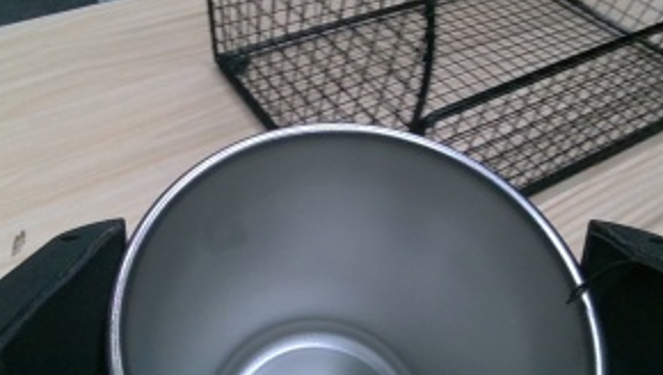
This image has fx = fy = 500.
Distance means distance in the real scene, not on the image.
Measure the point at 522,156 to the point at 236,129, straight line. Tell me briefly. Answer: 0.178 m
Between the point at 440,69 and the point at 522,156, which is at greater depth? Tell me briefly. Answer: Farther: the point at 440,69
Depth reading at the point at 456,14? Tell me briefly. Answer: 0.438 m.
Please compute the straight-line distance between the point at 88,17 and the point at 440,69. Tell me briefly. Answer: approx 0.280 m
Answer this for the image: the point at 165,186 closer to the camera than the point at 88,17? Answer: Yes.
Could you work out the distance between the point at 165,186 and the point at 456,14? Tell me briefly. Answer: Estimated: 0.294 m.
